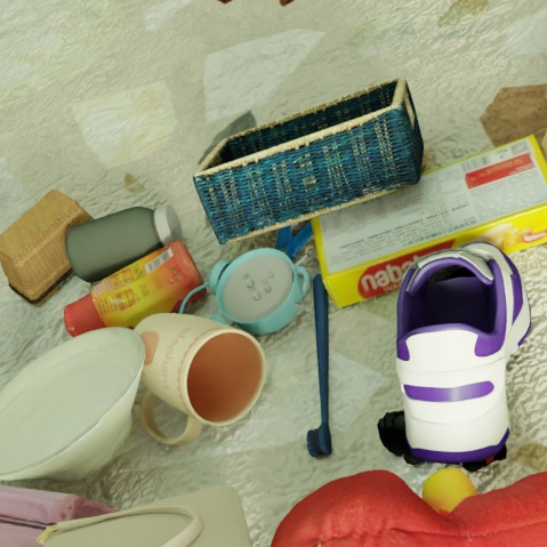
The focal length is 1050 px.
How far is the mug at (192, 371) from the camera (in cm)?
87.8
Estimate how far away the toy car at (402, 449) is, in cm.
75.5
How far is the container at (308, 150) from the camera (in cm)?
94.1
